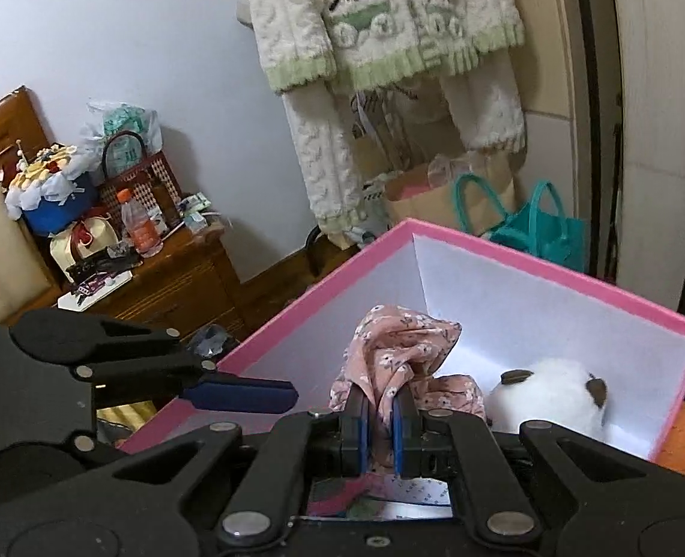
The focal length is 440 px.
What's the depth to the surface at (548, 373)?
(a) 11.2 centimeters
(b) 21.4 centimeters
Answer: (b)
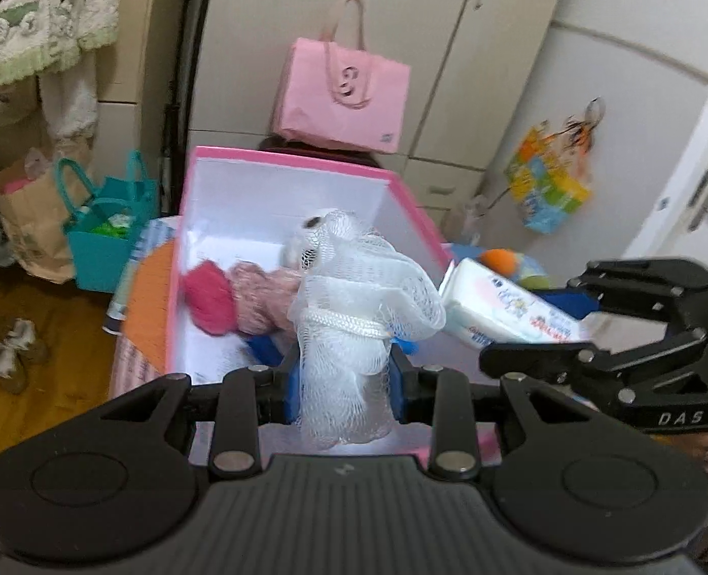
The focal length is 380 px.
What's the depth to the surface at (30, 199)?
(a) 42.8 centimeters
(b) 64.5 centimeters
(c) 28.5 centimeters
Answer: (b)
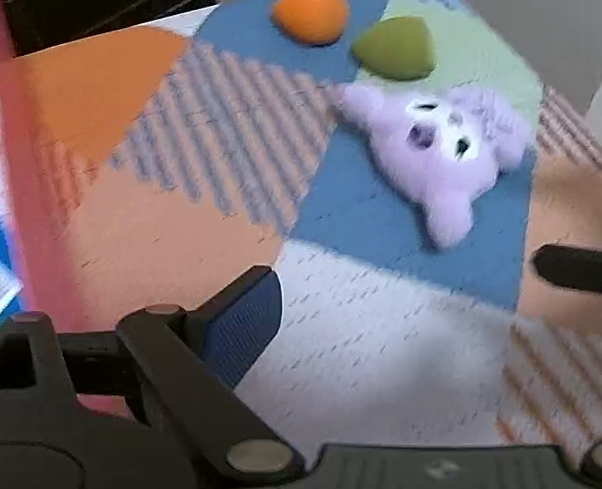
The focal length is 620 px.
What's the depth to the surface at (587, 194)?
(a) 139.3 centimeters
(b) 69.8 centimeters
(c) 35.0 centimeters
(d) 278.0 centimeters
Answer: (c)
